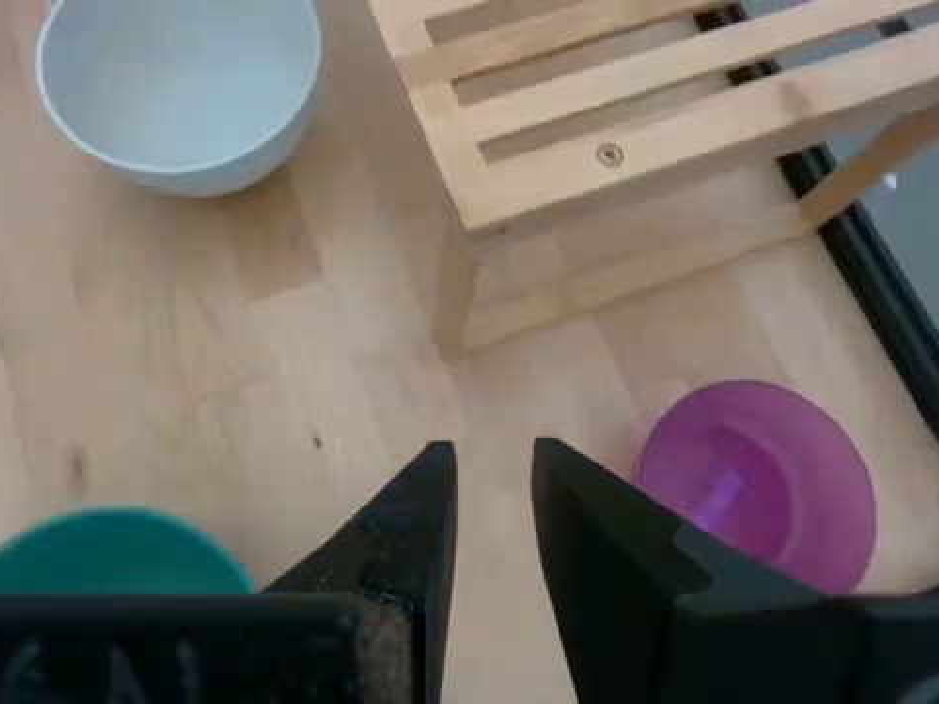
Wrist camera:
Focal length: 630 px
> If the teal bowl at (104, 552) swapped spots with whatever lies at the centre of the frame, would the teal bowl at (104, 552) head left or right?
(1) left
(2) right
2
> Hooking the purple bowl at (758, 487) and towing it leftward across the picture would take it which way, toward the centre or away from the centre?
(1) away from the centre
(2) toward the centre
2
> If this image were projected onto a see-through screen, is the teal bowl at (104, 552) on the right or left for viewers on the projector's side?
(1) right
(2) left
2
